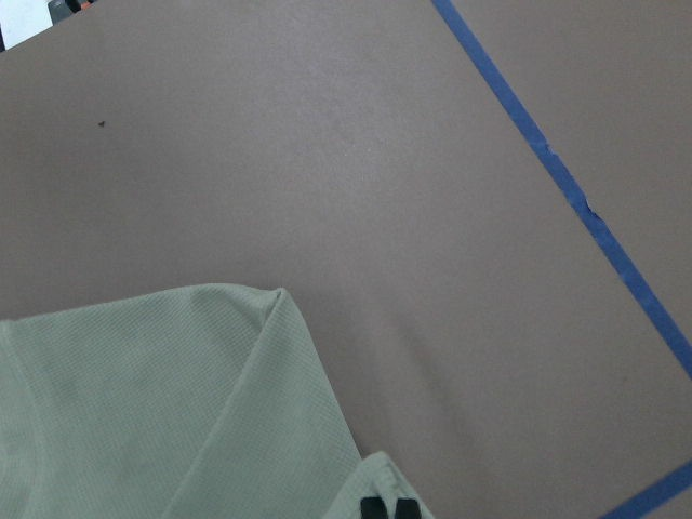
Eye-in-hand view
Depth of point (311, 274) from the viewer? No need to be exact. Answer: 28 cm.
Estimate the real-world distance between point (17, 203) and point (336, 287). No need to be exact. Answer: 20 cm.
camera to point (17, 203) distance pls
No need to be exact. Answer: 30 cm.
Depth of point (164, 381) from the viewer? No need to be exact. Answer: 27 cm.
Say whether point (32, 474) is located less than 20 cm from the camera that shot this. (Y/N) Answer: N.
